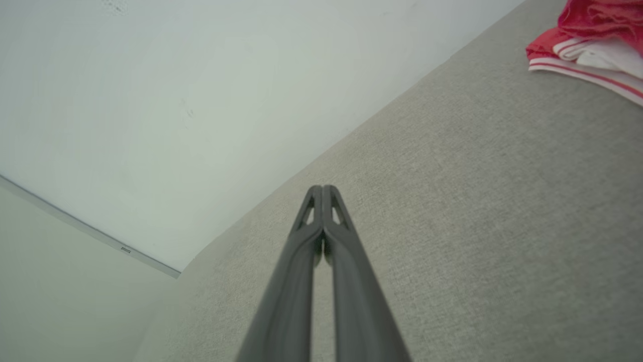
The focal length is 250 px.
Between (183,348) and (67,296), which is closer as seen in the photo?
(183,348)

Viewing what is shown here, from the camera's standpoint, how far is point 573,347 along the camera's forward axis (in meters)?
0.110

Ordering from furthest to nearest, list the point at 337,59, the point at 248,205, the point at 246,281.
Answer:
the point at 248,205, the point at 337,59, the point at 246,281

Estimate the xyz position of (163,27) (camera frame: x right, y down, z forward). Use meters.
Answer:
(-0.344, -0.329, 0.530)

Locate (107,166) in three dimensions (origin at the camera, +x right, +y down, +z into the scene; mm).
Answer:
(-670, -34, 758)

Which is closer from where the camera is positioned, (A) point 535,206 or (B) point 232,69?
(A) point 535,206

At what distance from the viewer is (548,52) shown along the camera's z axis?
211 mm

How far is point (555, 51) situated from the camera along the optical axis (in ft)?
0.655

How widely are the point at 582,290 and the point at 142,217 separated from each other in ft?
3.599

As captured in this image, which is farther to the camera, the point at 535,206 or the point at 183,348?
the point at 183,348

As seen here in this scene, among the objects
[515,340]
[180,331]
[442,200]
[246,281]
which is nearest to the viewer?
[515,340]

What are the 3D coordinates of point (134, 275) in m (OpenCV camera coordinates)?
(-0.746, 0.396, 0.966)

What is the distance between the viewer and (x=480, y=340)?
136mm

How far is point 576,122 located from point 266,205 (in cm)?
46.2

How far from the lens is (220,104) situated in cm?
61.5

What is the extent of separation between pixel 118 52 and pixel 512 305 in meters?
0.816

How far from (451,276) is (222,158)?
0.667m

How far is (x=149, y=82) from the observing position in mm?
599

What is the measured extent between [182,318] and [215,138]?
0.435m

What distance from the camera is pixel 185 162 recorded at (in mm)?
725

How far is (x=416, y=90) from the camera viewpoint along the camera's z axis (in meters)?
0.383

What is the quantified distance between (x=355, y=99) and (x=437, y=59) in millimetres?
192

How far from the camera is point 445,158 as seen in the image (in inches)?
9.21
